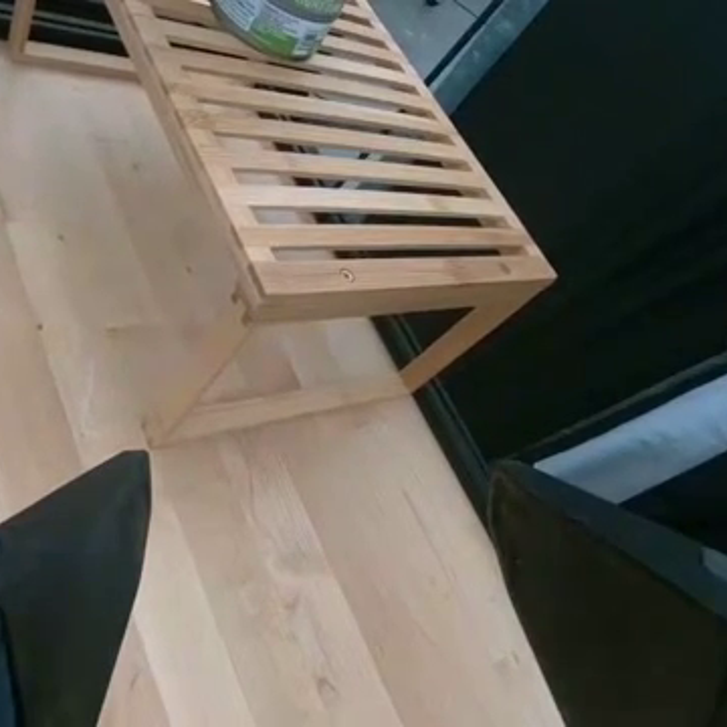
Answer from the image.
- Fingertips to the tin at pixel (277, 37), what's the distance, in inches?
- 15.2 in
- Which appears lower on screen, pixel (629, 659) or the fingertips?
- pixel (629, 659)
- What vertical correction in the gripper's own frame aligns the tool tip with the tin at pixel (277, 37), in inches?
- up: 4.2 in
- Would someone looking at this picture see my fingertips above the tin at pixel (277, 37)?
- no
